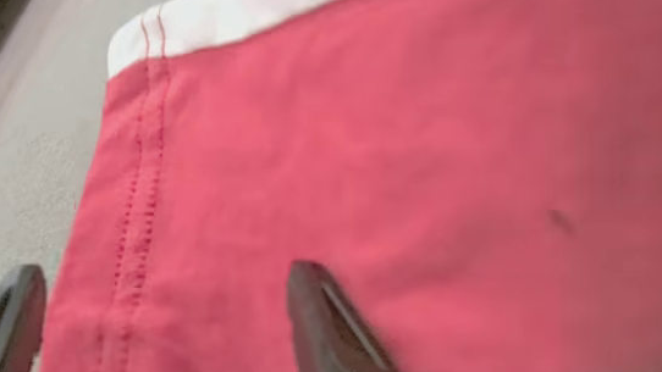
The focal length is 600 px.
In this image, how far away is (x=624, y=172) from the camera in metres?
0.136

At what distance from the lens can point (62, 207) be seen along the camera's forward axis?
0.276 m

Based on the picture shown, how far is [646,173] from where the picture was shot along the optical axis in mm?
134

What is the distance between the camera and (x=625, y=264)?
0.416 ft

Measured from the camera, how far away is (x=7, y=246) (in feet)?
0.958

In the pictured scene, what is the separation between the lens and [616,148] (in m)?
0.139

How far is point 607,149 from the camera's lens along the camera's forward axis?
13.9 cm
